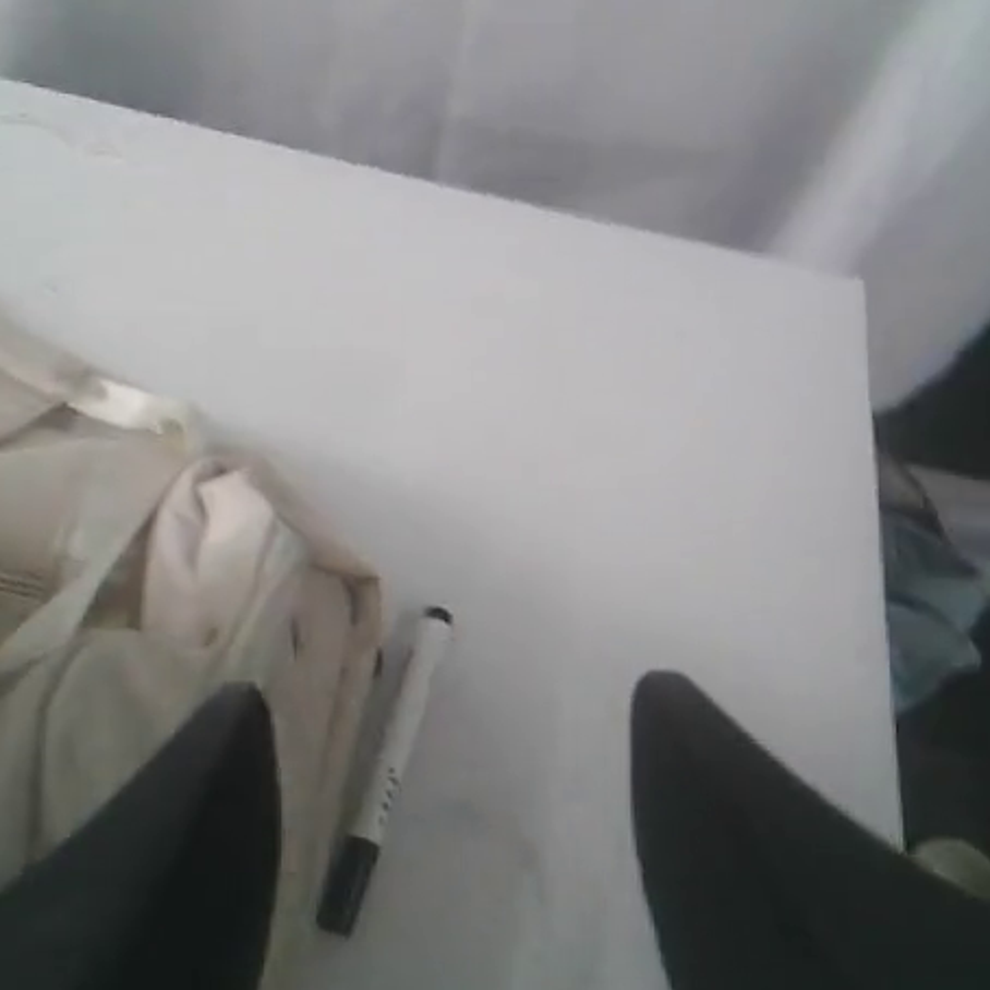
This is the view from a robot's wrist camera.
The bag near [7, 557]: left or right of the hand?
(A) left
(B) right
A
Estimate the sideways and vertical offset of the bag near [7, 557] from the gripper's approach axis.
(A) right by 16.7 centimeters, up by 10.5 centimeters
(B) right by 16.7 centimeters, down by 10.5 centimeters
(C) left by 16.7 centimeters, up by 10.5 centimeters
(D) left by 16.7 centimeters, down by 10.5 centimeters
D
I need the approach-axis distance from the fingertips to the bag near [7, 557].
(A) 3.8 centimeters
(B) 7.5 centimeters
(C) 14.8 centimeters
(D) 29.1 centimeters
D
